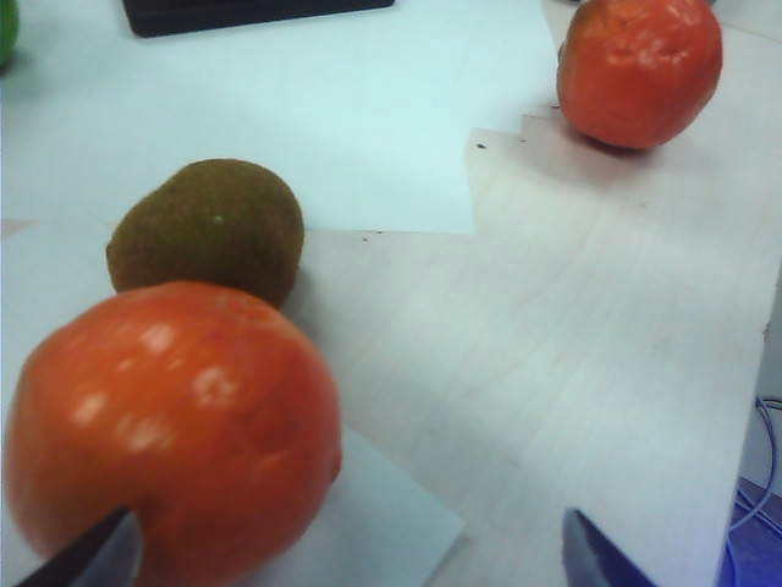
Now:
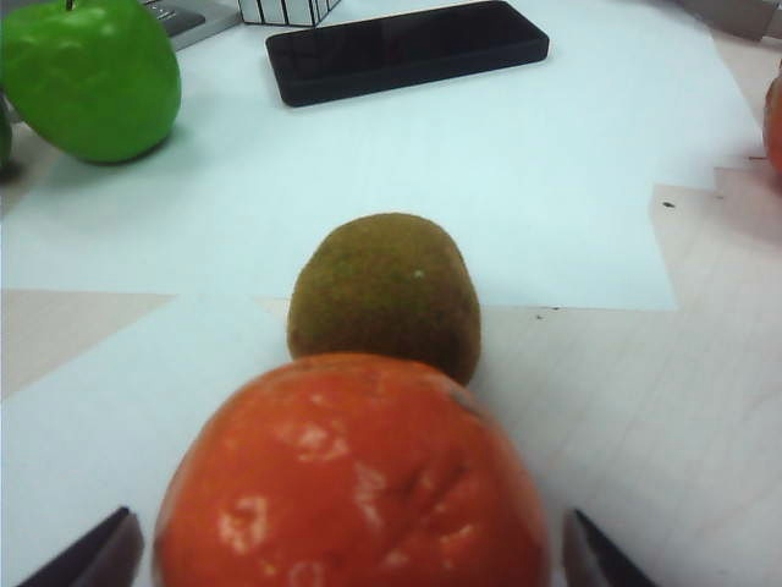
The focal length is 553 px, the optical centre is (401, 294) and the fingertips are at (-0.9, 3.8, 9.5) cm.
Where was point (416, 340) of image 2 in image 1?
[230, 271]
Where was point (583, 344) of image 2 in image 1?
[398, 260]
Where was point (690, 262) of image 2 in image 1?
[491, 194]
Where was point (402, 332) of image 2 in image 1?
[217, 265]
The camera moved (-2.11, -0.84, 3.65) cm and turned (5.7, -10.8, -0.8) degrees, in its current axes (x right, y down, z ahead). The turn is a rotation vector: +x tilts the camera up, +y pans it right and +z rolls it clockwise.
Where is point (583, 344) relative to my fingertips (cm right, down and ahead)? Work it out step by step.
In image 1: (398, 260)
Lens distortion: small
Without the rotation = (398, 260) rotated by (-5.7, 10.8, 0.8) degrees = (504, 316)
Disparity in x = 504 - 583 = -79 px
Pixels from centre = 504 - 401 = 103 px
Depth = (focal length × move right - pixels from centre × move ahead) / disparity = (553 × (-2.11) - 103 × 3.65) / (-79) = (-1166.83 - 375.95) / (-79) = -1542.78 / (-79) = 19.5 cm
Right of the camera = (x - centre x) × depth / focal length = (583 - 401) × 19.5 / 553 = 6.4 cm
Down from the camera = (y - centre y) × depth / focal length = (344 - 294) × 19.5 / 553 = 1.8 cm
Offset = (right, down, depth) - fingertips = (6.4, 1.8, 19.5) - (-0.9, 3.8, 9.5) = (7.3, -2.0, 10.0) cm
Would closing now pinch that exact spot? no
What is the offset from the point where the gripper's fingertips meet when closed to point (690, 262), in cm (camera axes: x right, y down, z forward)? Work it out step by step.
In image 1: (491, 194)
Lens distortion: small
Without the rotation = (491, 194) rotated by (-5.7, 10.8, 0.8) degrees = (602, 249)
Disparity in x = 602 - 690 = -88 px
Pixels from centre = 602 - 401 = 201 px
Depth = (focal length × move right - pixels from centre × move ahead) / disparity = (553 × (-2.11) - 201 × 3.65) / (-88) = (-1166.83 - 733.65) / (-88) = -1900.48 / (-88) = 21.6 cm
Right of the camera = (x - centre x) × depth / focal length = (690 - 401) × 21.6 / 553 = 11.3 cm
Down from the camera = (y - centre y) × depth / focal length = (262 - 294) × 21.6 / 553 = -1.2 cm
Offset = (right, down, depth) - fingertips = (11.3, -1.2, 21.6) - (-0.9, 3.8, 9.5) = (12.2, -5.0, 12.1) cm
Would closing now pinch that exact spot? no
